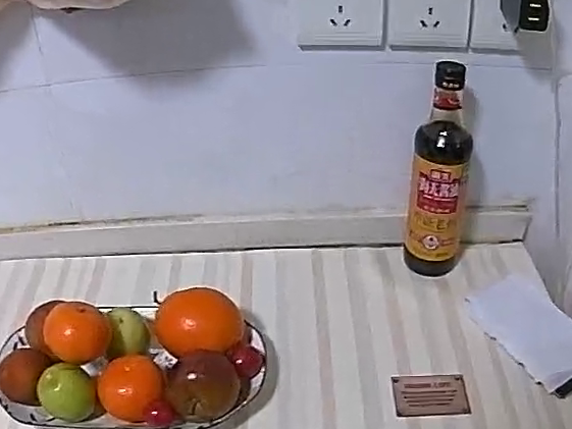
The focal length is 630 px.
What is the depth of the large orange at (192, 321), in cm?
60.1
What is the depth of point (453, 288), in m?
0.680
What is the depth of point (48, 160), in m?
0.704
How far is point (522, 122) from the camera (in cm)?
62.8
